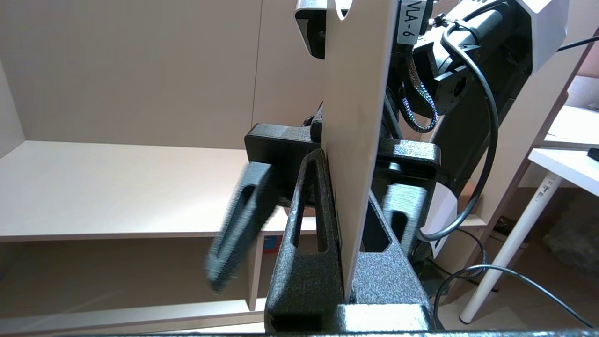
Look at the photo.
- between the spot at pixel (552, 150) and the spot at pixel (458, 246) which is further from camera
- the spot at pixel (458, 246)
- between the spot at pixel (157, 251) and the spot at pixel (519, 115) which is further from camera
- the spot at pixel (157, 251)
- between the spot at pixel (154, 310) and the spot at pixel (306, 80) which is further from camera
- the spot at pixel (306, 80)
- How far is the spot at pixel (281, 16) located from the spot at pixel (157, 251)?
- 969 millimetres
